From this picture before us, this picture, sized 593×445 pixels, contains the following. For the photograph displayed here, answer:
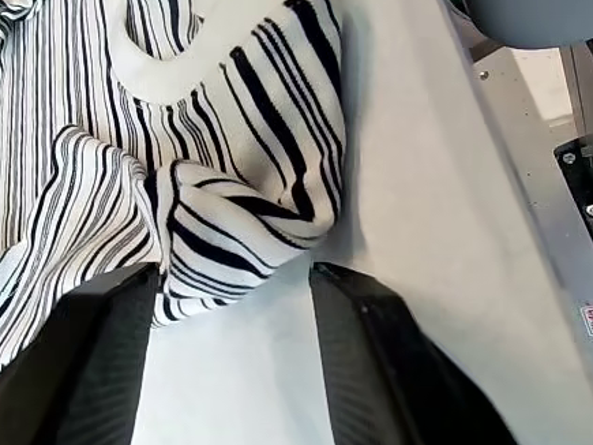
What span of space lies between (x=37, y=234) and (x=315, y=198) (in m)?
0.149

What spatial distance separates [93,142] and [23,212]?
9.0cm

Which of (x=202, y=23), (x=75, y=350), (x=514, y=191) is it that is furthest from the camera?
(x=202, y=23)

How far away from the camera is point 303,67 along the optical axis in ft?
0.382

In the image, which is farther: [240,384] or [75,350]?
[240,384]

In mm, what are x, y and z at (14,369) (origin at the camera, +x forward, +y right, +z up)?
(55, -41, -21)

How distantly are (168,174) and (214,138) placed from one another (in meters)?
0.024

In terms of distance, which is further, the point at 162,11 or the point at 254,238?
the point at 162,11

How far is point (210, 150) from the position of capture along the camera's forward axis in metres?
0.130

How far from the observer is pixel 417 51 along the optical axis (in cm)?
11.5

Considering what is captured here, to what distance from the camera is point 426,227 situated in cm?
10.1

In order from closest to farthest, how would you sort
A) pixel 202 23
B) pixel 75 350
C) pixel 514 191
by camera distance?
pixel 75 350
pixel 514 191
pixel 202 23

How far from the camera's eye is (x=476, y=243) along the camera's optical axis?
9.6 cm

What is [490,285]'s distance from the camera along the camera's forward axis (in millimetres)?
91

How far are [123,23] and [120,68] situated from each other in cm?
3.2

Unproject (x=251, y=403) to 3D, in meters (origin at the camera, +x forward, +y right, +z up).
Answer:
(0.117, -0.013, -0.053)

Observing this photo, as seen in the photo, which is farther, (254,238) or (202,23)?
(202,23)

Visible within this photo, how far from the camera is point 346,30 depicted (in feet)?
0.411

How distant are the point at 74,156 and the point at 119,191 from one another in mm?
45

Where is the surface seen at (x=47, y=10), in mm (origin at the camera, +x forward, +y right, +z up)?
(271, -167, 142)

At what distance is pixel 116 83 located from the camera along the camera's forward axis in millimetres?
180

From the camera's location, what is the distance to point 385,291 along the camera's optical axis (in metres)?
0.079

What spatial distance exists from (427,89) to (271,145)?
0.135ft
